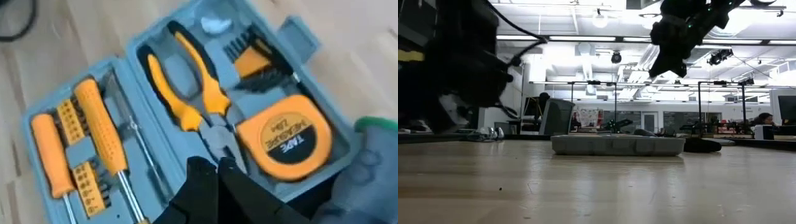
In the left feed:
(1) Guess how far the tape measure located at column 284, row 135 is from the lens. (in centimeters) Format: JSON
Solution: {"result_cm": 25}
(2) quick check: point column 367, row 174 or point column 68, row 151 closer to cam? Format: JSON
Solution: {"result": "point column 367, row 174"}
(3) does point column 349, row 127 sit further than 37 centimetres away from the lens
Format: JSON
Solution: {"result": false}
(4) checking depth order, point column 397, row 91 or point column 395, row 188 nearer the camera? Format: JSON
Solution: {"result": "point column 395, row 188"}
(5) Find the distance between point column 256, row 109 and the camera. (in centimeters) Format: JSON
Solution: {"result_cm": 27}
(6) how far between point column 397, row 91 and point column 323, row 58
(in centimeters) Format: JSON
Solution: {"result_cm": 6}
(7) Find the depth of point column 323, row 58. (in centimeters) Format: JSON
Solution: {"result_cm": 29}
